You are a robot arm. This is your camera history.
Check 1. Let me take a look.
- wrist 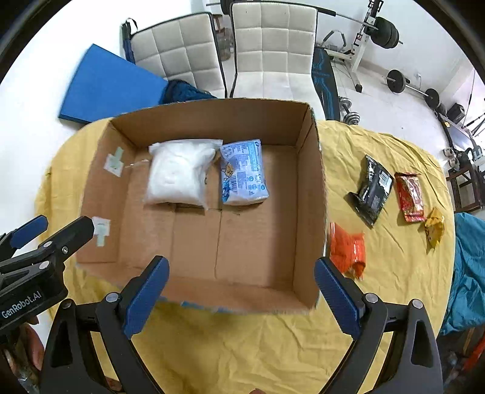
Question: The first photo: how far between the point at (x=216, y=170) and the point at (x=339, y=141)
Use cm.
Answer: 25.3 cm

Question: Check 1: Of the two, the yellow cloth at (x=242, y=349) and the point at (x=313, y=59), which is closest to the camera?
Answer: The yellow cloth at (x=242, y=349)

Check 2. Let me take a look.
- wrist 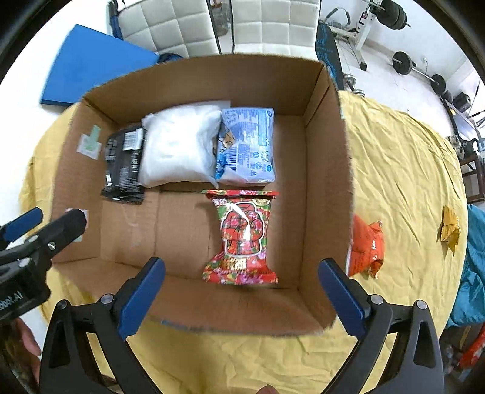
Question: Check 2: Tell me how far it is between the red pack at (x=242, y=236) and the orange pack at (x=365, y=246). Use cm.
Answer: 16.6 cm

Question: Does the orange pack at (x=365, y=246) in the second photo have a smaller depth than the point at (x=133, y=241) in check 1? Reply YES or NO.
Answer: YES

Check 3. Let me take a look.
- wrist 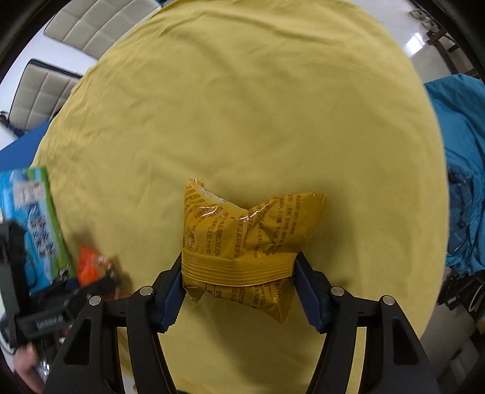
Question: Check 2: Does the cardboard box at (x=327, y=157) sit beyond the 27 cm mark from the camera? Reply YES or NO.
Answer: NO

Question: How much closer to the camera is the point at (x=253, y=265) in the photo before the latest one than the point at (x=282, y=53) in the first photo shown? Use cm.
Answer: 46.6 cm

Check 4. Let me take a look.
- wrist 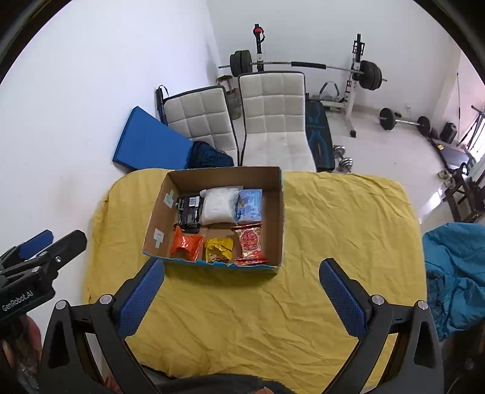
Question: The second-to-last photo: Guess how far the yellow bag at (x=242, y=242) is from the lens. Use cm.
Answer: 8.9 cm

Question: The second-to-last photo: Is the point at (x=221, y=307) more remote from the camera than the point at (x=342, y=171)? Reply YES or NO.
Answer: YES

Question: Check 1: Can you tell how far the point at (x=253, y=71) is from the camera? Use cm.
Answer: 80.6 cm

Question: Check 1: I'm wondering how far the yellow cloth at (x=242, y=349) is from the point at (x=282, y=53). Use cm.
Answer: 111.9 cm

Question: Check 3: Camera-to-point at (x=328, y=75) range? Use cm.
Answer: 9.4 cm

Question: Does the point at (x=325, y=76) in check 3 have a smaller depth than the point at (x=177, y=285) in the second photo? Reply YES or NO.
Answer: YES

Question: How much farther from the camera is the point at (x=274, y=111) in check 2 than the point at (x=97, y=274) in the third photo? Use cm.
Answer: 6.9 cm

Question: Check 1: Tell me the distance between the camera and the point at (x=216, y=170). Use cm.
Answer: 32.0 cm

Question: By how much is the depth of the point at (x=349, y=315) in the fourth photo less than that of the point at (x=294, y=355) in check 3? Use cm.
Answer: 8.5 cm

